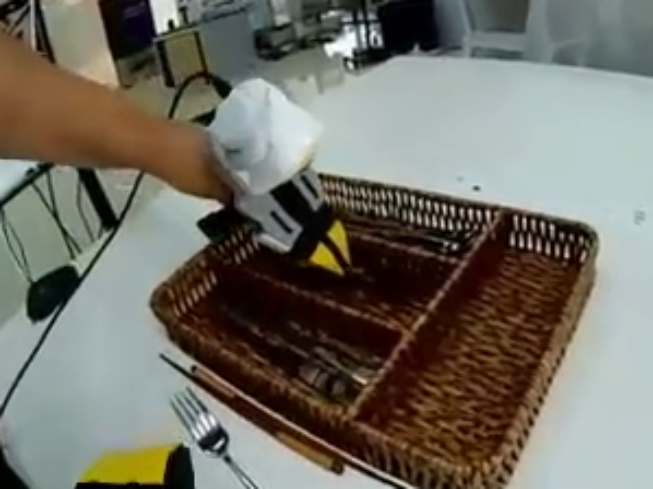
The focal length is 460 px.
<question>Can you tell me which is farther away, the spot at pixel (217, 424) or the spot at pixel (136, 256)? Reply in plain English.</question>
<answer>The spot at pixel (136, 256), I'd say.</answer>
<question>How far is it from the spot at pixel (470, 455) over to the spot at pixel (330, 444), in millimeters? Reply in plain English.</question>
<answer>Close to 101 millimeters.</answer>
<question>What's the distance from my viewpoint to the spot at pixel (470, 455), in millimeters? Reply in plain English.</question>
<answer>276 millimeters or so.</answer>
